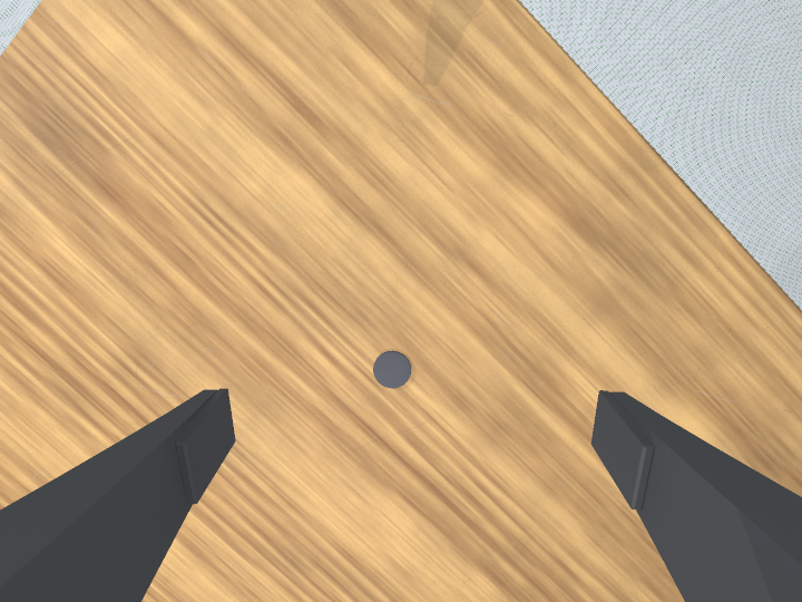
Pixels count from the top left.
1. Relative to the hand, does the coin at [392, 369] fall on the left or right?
My answer: left.
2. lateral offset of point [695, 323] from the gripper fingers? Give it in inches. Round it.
6 in to the right, roughly.
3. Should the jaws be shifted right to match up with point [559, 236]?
yes
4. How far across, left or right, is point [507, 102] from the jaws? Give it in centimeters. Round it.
It's 5 cm to the right.
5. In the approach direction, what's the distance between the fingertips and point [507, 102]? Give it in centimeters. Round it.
About 15 cm.
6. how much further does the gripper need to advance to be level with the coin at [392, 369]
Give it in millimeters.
It's 126 mm.
